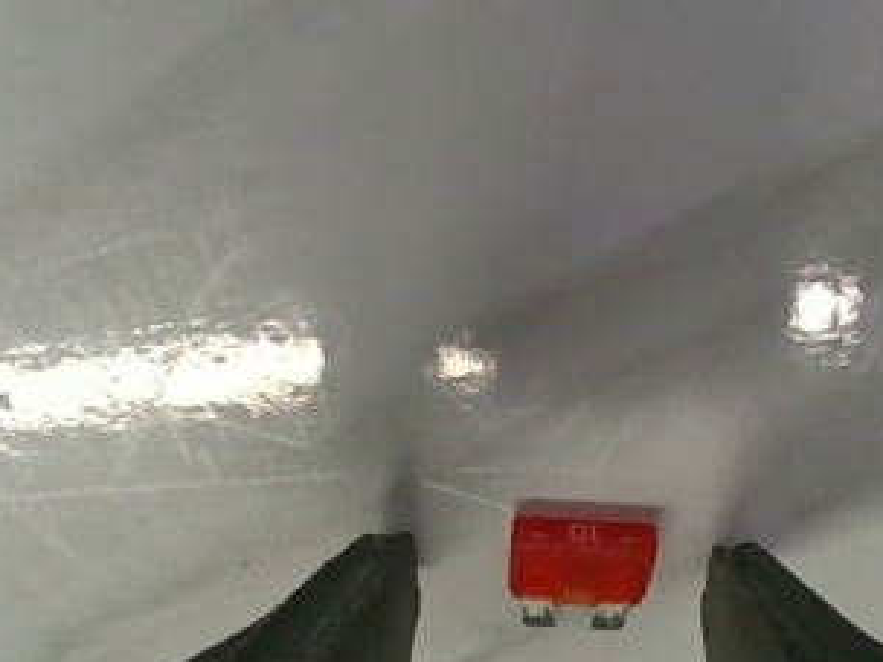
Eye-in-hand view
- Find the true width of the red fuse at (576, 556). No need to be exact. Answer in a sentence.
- That'd be about 19 millimetres.
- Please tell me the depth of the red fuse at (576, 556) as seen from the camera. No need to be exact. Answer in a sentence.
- The depth is 148 millimetres.
